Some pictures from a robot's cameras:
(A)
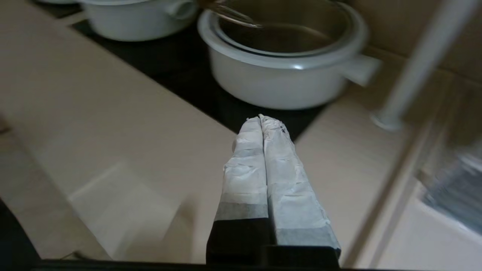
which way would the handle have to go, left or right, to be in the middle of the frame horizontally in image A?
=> Left
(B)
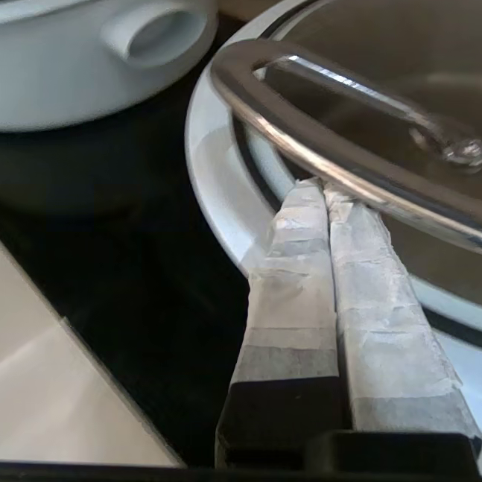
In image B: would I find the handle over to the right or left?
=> Left
